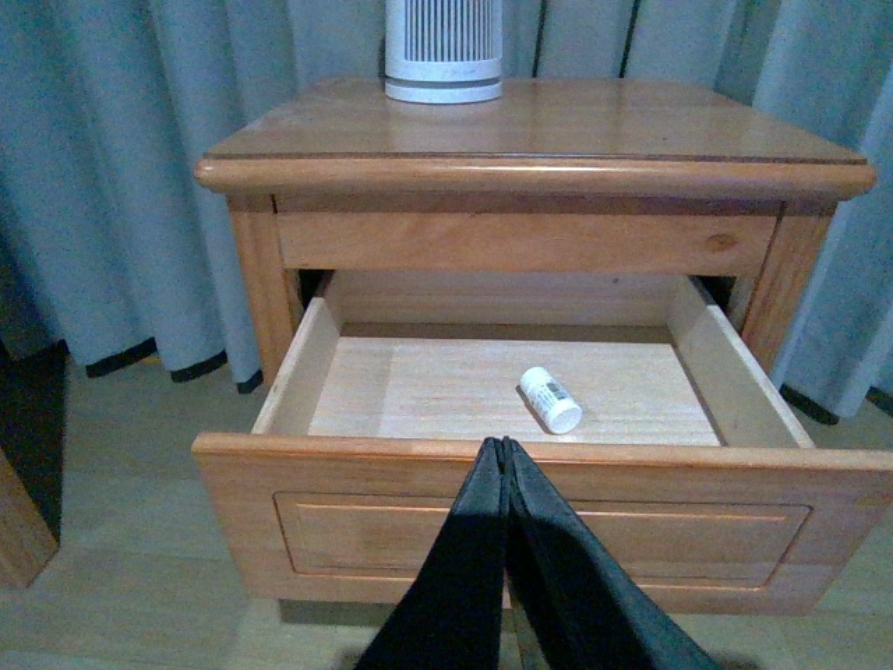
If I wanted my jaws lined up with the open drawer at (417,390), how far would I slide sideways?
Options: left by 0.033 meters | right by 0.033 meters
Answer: left by 0.033 meters
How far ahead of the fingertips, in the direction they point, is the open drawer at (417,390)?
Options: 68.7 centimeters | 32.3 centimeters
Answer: 32.3 centimeters
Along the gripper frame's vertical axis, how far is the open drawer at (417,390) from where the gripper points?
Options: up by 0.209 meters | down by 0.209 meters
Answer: down by 0.209 meters
